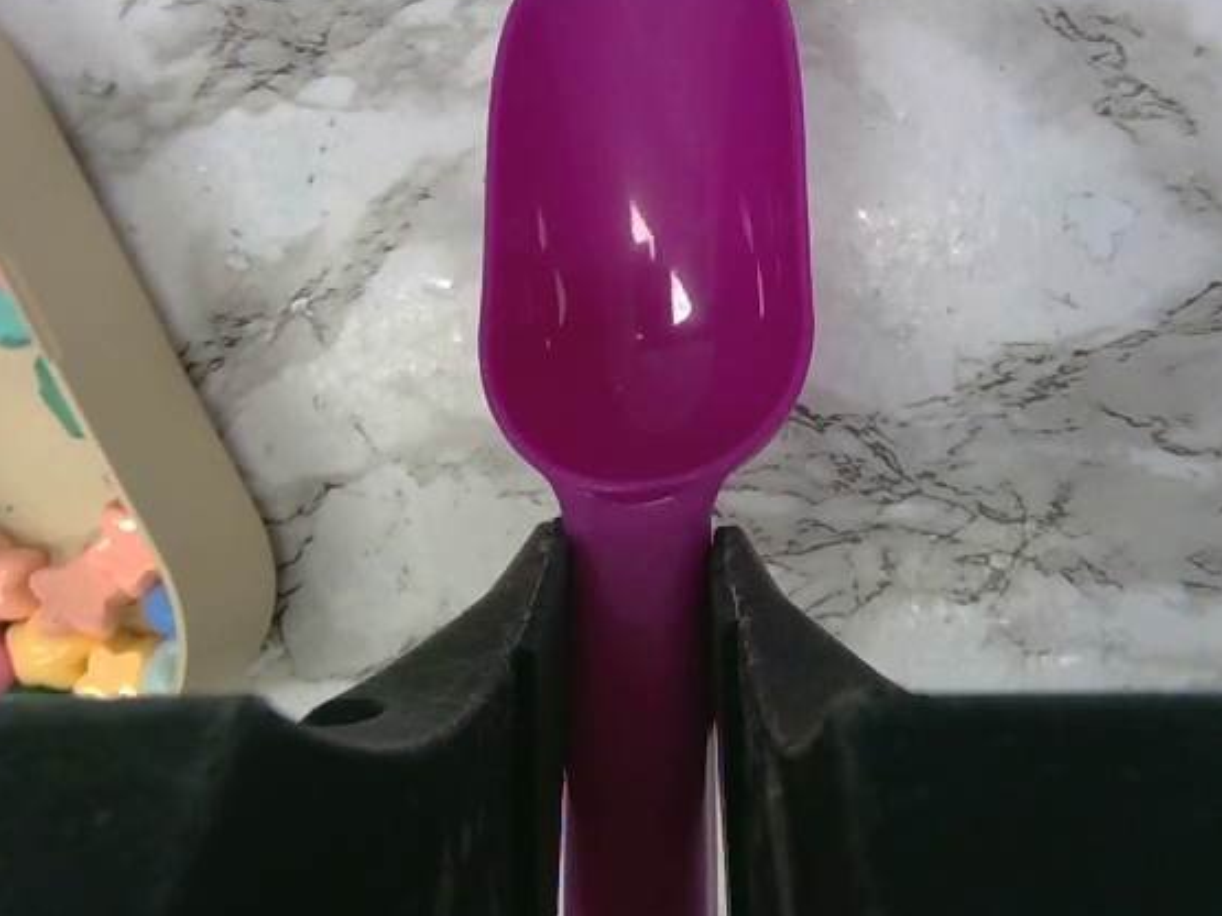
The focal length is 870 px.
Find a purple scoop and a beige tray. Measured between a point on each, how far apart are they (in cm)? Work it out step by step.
Purple scoop: at (646, 280), depth ≈ 16.4 cm
Beige tray: at (150, 441), depth ≈ 18.6 cm
Offset across the image ≈ 11.3 cm
Depth offset = 18.6 − 16.4 = 2.2 cm
Total distance = √(offset across the image² + depth offset²) = √(11.3² + 2.2²) = 11.5 cm
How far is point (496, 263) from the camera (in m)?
0.158
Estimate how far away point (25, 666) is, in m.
0.212
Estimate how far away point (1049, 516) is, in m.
0.202
